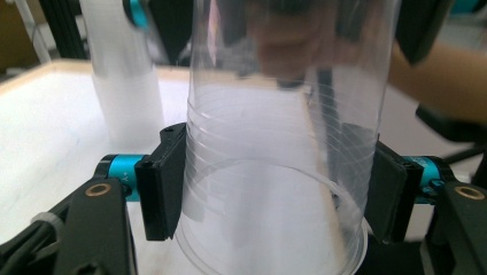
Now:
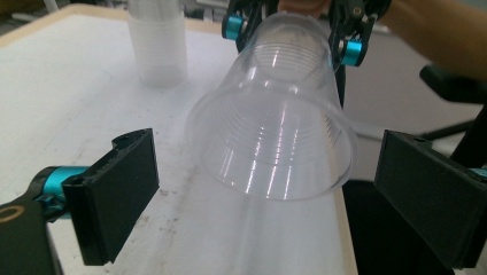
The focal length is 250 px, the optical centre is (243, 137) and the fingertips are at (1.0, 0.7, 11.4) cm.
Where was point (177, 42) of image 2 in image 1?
[150, 98]
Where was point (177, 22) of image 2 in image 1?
[148, 77]
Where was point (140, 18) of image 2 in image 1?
[107, 77]
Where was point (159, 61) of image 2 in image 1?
[131, 119]
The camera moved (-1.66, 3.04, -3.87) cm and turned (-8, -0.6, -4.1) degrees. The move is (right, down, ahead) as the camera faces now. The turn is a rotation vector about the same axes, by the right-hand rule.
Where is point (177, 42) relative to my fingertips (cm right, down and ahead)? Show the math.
In image 1: (150, 98)
Lens distortion: small
Without the rotation = (150, 98) rotated by (8, 0.6, 4.1) degrees = (154, 55)
Shift in x = 154 - 177 = -23 px
Pixels from centre = 154 - 243 = -89 px
Depth = (focal length * move right - pixels from centre * move ahead) / shift = (250 * (-1.66) - (-89) * (-3.87)) / (-23) = (-415 - 344.43) / (-23) = -759.43 / (-23) = 33.0 cm
Right of the camera = (x - centre x) * depth / focal length = (177 - 243) * 33.0 / 250 = -8.7 cm
Down from the camera = (y - centre y) * depth / focal length = (42 - 137) * 33.0 / 250 = -12.5 cm
From the fingertips = (right, down, depth) - fingertips = (-8.7, -12.5, 33.0) - (1.0, 0.7, 11.4) = (-9.7, -13.2, 21.6) cm
If I closed now, would that point be between the fingertips? no
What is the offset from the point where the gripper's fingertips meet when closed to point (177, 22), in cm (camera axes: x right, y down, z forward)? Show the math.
In image 1: (148, 77)
Lens distortion: small
Without the rotation = (148, 77) rotated by (8, 0.6, 4.1) degrees = (153, 32)
Shift in x = 153 - 177 = -24 px
Pixels from centre = 153 - 243 = -90 px
Depth = (focal length * move right - pixels from centre * move ahead) / shift = (250 * (-1.66) - (-90) * (-3.87)) / (-24) = (-415 - 348.3) / (-24) = -763.3 / (-24) = 31.8 cm
Right of the camera: about -8.5 cm
Down from the camera: about -14.8 cm
From the fingertips = (right, down, depth) - fingertips = (-8.5, -14.8, 31.8) - (1.0, 0.7, 11.4) = (-9.5, -15.5, 20.4) cm
If I closed now, would that point be between the fingertips? no
